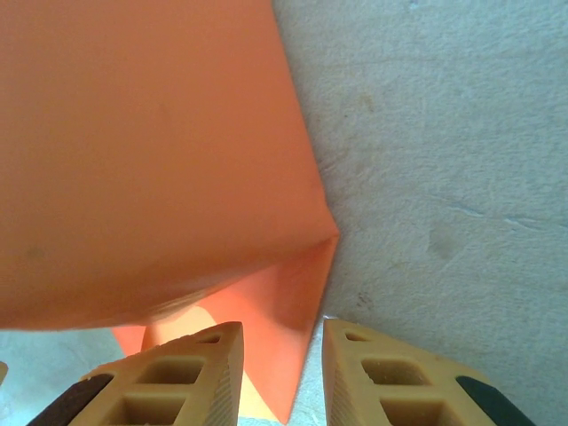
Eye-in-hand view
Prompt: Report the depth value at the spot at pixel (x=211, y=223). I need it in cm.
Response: 6.9 cm

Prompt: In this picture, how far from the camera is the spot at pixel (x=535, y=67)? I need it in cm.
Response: 6.2 cm

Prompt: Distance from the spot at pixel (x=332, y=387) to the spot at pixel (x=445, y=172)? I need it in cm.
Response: 5.5 cm

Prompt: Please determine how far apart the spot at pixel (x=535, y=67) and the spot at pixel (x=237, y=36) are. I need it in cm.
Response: 5.9 cm

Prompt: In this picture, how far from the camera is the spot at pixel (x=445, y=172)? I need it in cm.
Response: 7.4 cm

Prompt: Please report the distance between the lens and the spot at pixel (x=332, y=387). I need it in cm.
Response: 8.1 cm

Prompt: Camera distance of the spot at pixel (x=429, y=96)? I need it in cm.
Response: 7.3 cm

